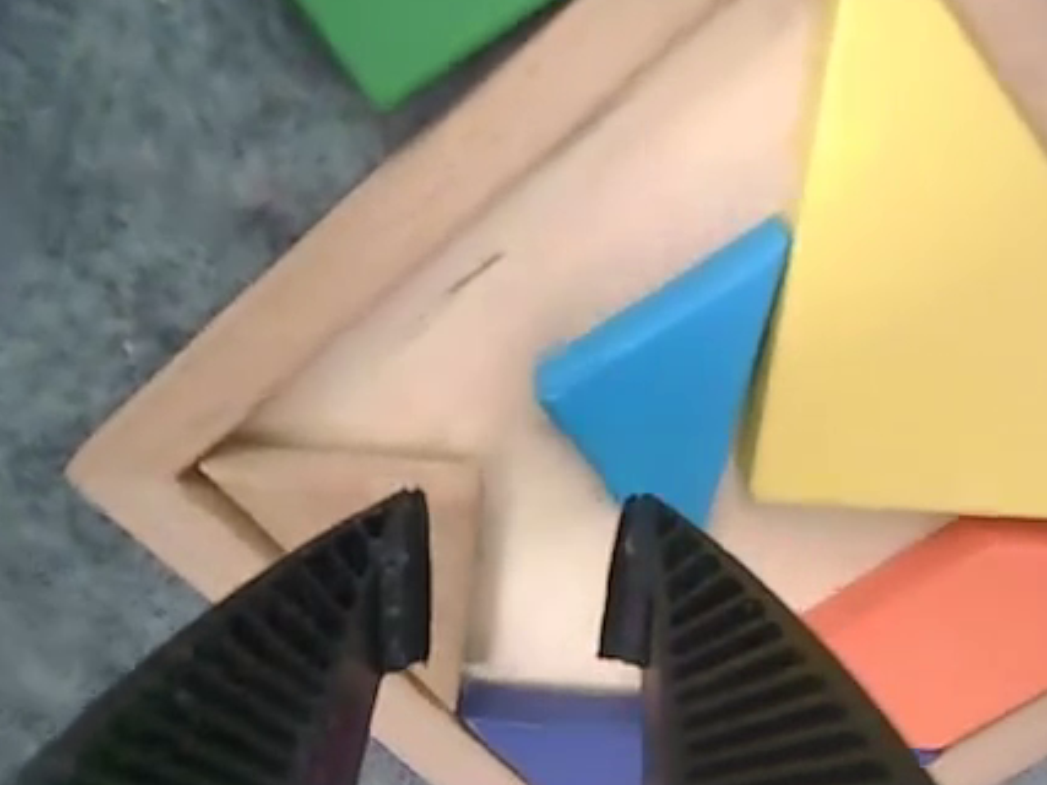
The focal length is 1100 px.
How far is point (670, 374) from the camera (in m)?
0.133
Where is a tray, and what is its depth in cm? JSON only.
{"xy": [513, 136], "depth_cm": 12.3}
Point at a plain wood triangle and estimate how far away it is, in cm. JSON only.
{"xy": [329, 489], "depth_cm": 14.2}
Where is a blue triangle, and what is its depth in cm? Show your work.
Location: (673, 383)
Edge pixels: (591, 329), (752, 375)
Size in the image = √((752 − 591)² + (375 − 329)²) = 167 px
Real size ≈ 2.0 cm
Depth = focal length × real size ÷ size in the image = 1100 × 2.0 ÷ 167 = 13.2 cm
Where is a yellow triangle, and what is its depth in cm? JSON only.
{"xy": [955, 283], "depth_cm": 12.6}
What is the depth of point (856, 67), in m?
0.117
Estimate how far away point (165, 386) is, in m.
0.135
